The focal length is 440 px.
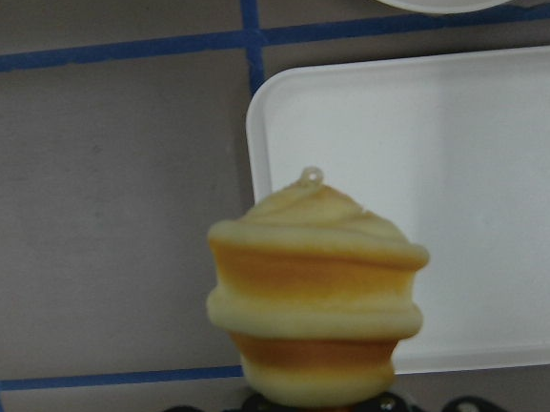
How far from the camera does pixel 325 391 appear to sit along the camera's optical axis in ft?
0.345

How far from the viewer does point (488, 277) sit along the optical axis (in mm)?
314

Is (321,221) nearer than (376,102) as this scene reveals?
Yes

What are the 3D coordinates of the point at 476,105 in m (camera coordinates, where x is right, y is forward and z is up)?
(0.126, 0.279, 0.063)

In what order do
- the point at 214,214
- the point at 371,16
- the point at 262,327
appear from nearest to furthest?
the point at 262,327 → the point at 371,16 → the point at 214,214

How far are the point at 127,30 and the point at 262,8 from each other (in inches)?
3.31

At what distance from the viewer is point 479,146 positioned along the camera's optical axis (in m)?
0.287

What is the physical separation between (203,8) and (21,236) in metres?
0.202

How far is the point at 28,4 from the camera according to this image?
0.878 feet

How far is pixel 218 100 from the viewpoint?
0.283 metres

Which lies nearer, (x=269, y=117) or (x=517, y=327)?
(x=269, y=117)

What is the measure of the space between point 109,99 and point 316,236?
0.739 ft

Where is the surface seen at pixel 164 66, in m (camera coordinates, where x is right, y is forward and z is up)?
(-0.069, 0.278, 0.087)

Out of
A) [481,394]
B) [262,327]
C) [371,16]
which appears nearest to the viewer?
[262,327]

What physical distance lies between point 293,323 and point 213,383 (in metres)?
0.276

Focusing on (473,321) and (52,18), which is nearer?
(52,18)

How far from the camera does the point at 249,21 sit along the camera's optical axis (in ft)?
0.882

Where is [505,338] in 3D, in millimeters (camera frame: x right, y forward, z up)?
(171, 329, -98)

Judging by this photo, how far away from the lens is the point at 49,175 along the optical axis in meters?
0.300

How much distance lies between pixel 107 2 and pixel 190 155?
0.104m

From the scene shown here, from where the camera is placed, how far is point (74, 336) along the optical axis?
1.109 ft

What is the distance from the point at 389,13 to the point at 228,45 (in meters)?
0.099

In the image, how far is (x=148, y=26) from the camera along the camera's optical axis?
271 mm
